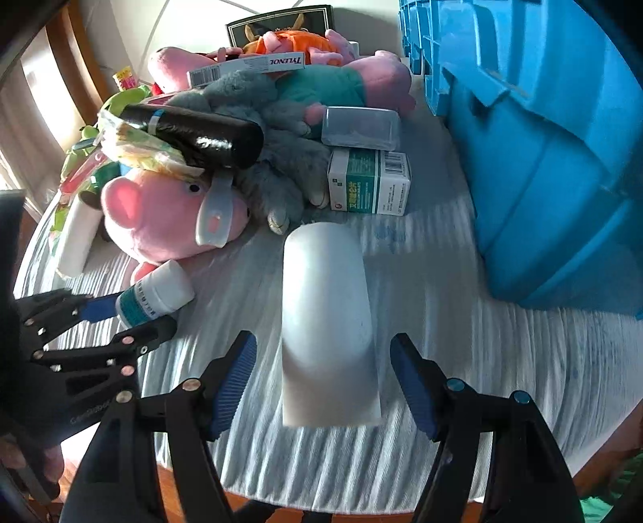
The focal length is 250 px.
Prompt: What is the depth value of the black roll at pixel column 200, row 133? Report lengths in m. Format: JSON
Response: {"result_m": 0.113}

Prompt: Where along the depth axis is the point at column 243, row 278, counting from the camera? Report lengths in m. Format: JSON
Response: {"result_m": 0.162}

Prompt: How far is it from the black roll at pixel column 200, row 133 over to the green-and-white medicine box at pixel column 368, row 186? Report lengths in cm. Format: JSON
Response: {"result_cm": 11.0}

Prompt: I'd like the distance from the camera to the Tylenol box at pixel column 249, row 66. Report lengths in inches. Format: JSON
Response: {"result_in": 5.8}

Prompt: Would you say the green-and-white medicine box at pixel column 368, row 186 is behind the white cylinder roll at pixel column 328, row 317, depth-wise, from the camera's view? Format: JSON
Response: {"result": true}

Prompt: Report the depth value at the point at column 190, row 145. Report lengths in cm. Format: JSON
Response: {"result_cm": 11.6}

